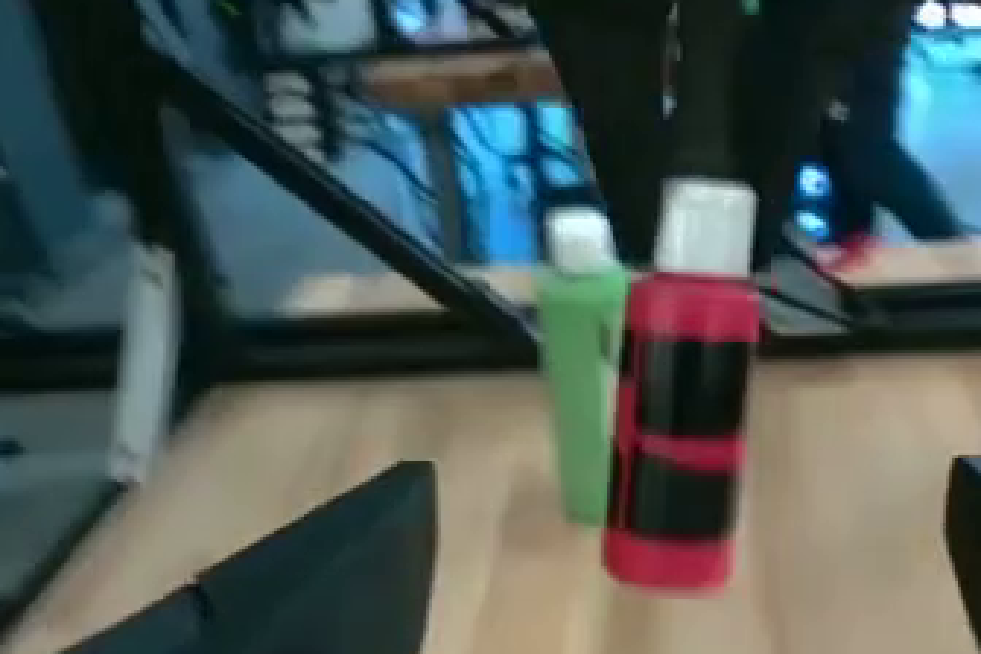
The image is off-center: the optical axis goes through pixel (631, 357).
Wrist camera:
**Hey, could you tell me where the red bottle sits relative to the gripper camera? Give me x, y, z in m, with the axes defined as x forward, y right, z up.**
(0.221, 0.016, 0.008)

